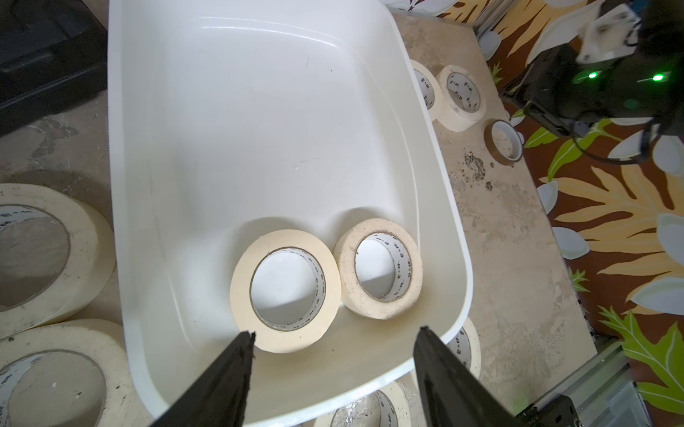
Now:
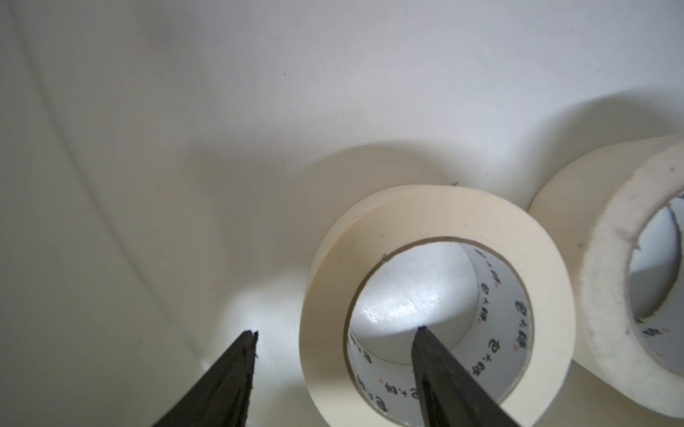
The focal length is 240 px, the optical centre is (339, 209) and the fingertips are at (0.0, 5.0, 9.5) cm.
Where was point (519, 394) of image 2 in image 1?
[321, 313]
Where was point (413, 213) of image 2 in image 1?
[280, 237]
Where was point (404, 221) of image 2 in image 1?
[277, 239]
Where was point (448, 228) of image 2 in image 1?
[293, 243]
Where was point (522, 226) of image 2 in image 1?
[319, 244]
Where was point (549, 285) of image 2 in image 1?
[329, 266]
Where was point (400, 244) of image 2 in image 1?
[275, 248]
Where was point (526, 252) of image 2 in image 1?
[321, 253]
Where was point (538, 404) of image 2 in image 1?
[328, 320]
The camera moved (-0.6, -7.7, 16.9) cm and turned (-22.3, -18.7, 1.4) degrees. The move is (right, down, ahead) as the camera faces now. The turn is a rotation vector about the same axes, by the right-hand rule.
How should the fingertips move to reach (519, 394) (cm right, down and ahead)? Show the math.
Match in image 1: (321, 313)
Lens distortion: small
With the camera's turn undone = (321, 313) rotated by (22.3, 18.7, -1.4) degrees = (401, 214)
Shift in y = 214 - 394 = -180 px
Pixels from centre = 214 - 209 = 5 px
Depth = (focal length * move down - pixels from centre * move ahead) / shift = (240 * (-7.7) - 5 * 16.9) / (-180) = (-1848 - 84.5) / (-180) = -1932.5 / (-180) = 10.7 cm
Right of the camera: about 8.1 cm
Down from the camera: about 7.8 cm
From the fingertips = (right, down, depth) - fingertips = (8.1, 7.8, 10.7) - (0.0, 5.0, 9.5) = (8.1, 2.8, 1.2) cm
Between the fingers? no
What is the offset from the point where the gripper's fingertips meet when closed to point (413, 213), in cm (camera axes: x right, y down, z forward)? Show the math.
Match in image 1: (280, 237)
Lens distortion: small, but non-square pixels can throw off triangulation
Depth: about 9.3 cm
Right of the camera = (x - centre x) * depth / focal length = (413 - 339) * 9.3 / 240 = 2.9 cm
Down from the camera = (y - centre y) * depth / focal length = (213 - 209) * 9.3 / 240 = 0.2 cm
From the fingertips = (right, down, depth) - fingertips = (2.9, 0.2, 9.3) - (0.0, 5.0, 9.5) = (2.9, -4.8, -0.2) cm
Between the fingers? no
